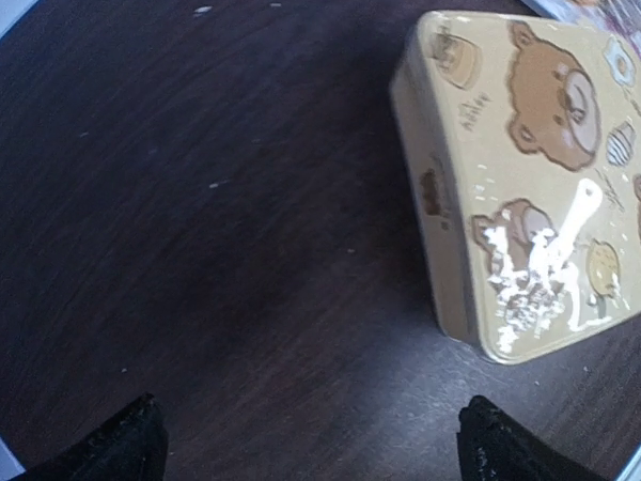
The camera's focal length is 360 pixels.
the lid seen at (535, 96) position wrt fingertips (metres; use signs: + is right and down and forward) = 0.116, -0.090, 0.105
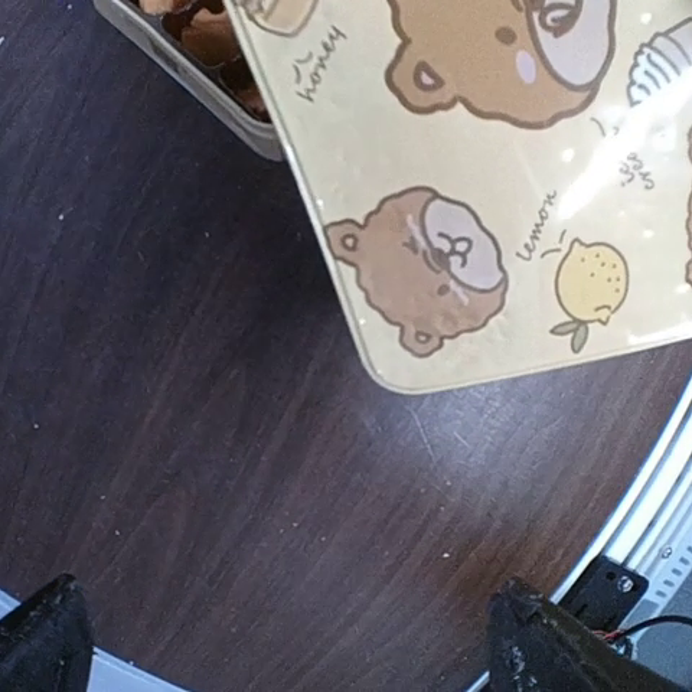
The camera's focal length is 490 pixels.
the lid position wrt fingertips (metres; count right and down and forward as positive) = 0.067, -0.088, 0.078
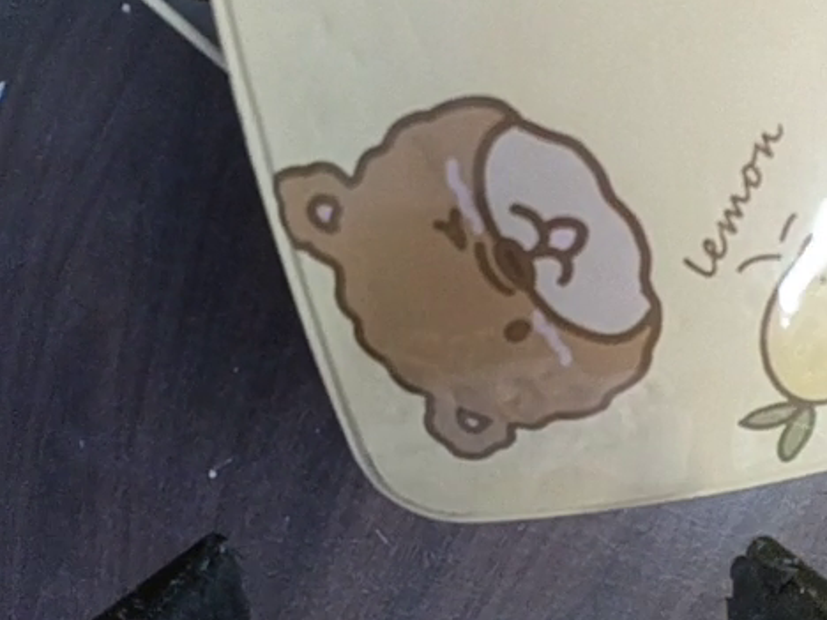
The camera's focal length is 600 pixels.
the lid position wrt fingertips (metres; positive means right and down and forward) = 0.018, -0.081, 0.025
